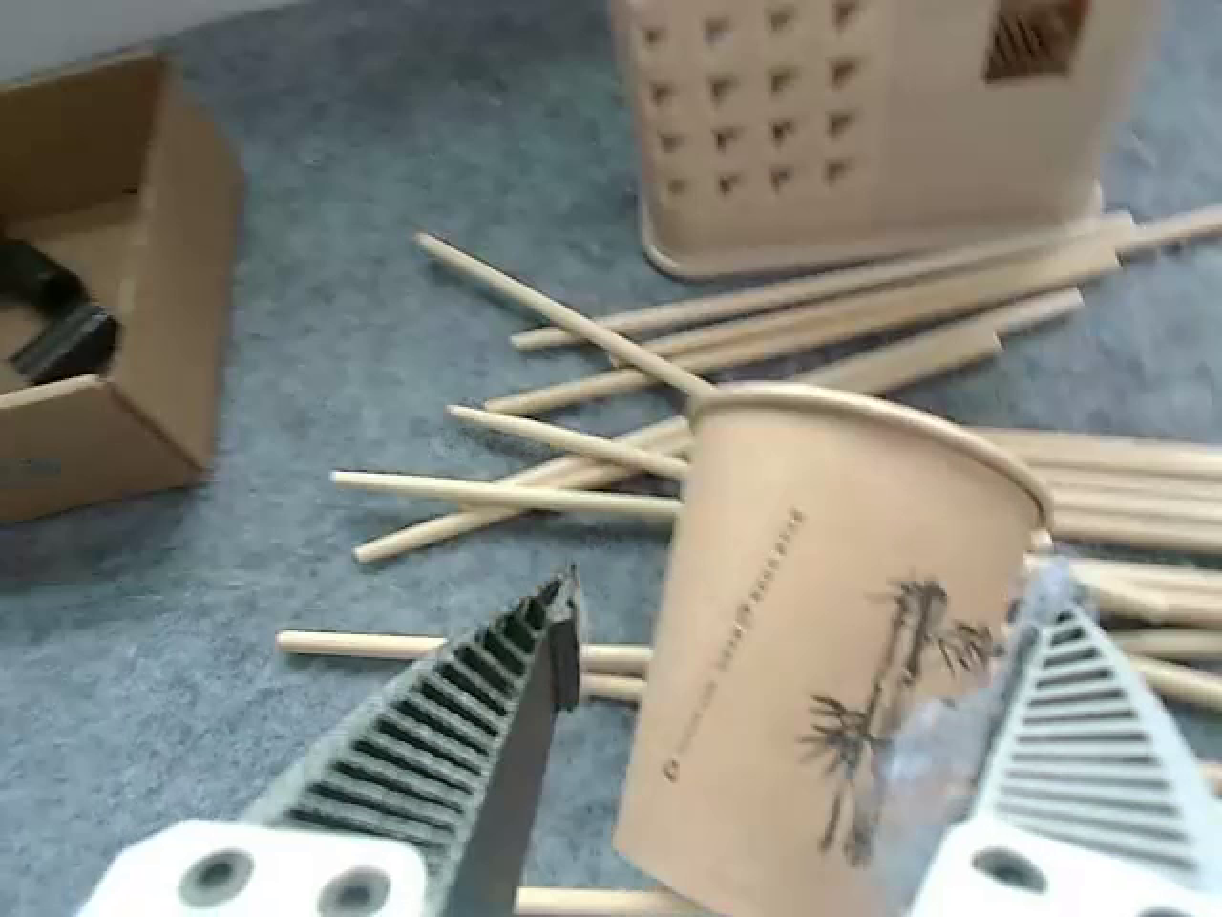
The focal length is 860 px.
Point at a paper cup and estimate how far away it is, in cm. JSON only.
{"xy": [854, 530], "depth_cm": 14.7}
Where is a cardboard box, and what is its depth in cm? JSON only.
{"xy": [121, 180], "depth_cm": 34.0}
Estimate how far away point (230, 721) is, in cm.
22.8
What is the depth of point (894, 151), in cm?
24.2
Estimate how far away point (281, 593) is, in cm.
24.5
